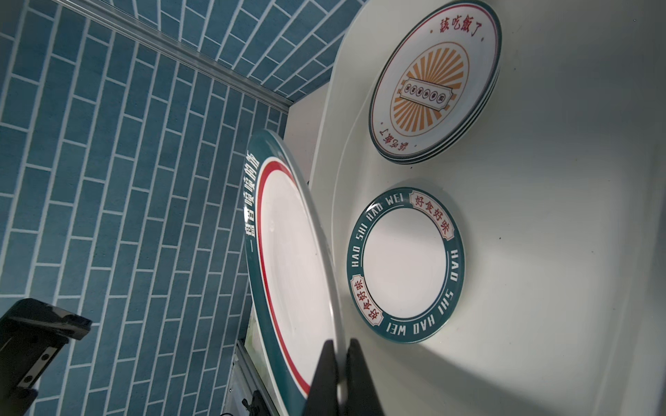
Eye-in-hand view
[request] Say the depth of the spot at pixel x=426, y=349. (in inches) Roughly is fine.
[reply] 10 inches
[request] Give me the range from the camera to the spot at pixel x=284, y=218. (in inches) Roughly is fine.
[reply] 6 inches
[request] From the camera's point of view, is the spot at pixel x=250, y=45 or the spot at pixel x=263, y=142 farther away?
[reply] the spot at pixel x=250, y=45
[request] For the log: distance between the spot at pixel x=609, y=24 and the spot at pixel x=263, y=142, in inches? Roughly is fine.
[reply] 11 inches
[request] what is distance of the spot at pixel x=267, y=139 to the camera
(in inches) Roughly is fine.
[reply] 5 inches
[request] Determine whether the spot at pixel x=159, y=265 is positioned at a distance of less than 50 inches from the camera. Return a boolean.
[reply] true
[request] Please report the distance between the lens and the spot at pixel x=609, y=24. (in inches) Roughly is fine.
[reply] 7 inches
